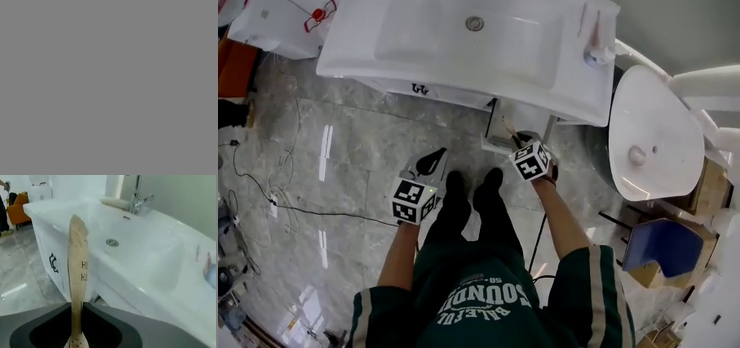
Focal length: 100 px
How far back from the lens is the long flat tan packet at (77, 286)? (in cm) 9.9 centimetres.
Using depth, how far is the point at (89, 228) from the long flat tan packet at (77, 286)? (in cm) 55.8 centimetres.
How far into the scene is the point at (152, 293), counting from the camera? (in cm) 16.9 centimetres.
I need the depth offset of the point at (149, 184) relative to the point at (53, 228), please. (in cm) 29.2 centimetres.
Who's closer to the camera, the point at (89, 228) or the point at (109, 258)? The point at (109, 258).
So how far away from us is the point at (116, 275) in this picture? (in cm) 19.4 centimetres.
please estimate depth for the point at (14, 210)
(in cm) 129.7 centimetres.
